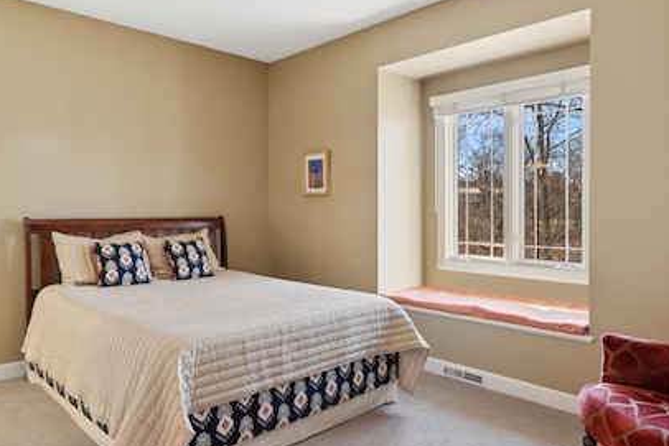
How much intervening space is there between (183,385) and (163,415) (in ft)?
0.47

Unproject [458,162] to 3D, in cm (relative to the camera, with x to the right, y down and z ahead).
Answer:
(105, -51, 422)

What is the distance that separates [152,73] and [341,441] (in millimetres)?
3309

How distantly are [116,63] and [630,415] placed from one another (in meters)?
4.09

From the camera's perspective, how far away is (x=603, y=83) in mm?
2766

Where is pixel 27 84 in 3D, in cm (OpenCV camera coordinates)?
(-220, -99, 357)

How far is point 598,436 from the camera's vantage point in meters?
1.90

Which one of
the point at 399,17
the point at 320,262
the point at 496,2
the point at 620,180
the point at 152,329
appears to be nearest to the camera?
the point at 152,329

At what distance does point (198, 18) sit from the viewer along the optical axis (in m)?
3.86

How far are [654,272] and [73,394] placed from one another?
314 cm

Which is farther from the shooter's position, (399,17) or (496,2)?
(399,17)

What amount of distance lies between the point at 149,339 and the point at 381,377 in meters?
1.38

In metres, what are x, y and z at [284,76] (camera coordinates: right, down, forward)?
(-0.49, -1.42, 4.84)

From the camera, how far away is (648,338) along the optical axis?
2619 millimetres

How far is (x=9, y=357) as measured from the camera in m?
3.52

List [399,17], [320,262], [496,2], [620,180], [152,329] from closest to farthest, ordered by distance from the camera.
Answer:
[152,329] → [620,180] → [496,2] → [399,17] → [320,262]

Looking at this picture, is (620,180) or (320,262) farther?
(320,262)

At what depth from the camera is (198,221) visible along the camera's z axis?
174 inches

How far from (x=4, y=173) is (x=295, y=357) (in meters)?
2.56

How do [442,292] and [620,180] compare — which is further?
[442,292]

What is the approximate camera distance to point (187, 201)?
446 centimetres

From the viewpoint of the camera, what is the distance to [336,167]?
431 cm

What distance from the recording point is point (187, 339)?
2.14m
